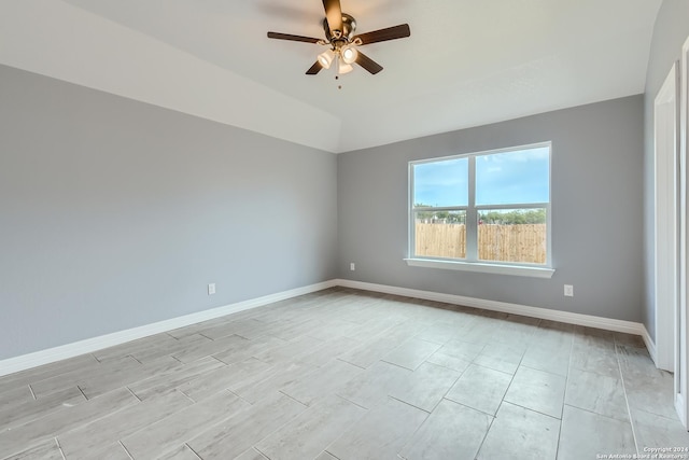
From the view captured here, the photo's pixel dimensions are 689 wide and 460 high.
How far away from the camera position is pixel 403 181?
456cm

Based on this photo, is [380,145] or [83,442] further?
[380,145]

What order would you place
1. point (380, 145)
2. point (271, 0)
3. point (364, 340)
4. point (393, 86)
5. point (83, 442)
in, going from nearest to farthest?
point (83, 442), point (271, 0), point (364, 340), point (393, 86), point (380, 145)

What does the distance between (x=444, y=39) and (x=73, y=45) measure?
3.09 metres

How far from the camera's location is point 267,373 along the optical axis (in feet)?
7.39

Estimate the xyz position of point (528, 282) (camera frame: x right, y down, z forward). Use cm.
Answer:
(223, 64, 351)

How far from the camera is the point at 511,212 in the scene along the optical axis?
370cm

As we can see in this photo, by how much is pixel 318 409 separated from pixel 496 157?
11.8ft

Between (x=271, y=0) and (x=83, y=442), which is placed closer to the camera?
(x=83, y=442)

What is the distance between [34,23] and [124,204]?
1.47m

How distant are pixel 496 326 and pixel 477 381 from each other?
126 cm

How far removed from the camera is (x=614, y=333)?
2949 mm

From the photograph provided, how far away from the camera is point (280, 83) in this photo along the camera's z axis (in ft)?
11.1

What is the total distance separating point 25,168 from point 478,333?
4.33 metres

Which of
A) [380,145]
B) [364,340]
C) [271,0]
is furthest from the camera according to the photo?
[380,145]

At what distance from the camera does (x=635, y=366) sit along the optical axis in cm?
227

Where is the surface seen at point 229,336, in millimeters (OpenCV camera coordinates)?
(-1184, 1101, 2986)

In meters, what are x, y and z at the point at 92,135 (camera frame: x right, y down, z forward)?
(-2.33, -0.87, 2.67)

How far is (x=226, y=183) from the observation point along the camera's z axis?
3.69m

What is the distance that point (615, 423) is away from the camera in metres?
1.65

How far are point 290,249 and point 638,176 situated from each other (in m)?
4.19

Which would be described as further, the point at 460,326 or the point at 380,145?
the point at 380,145

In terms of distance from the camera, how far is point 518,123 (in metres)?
3.54
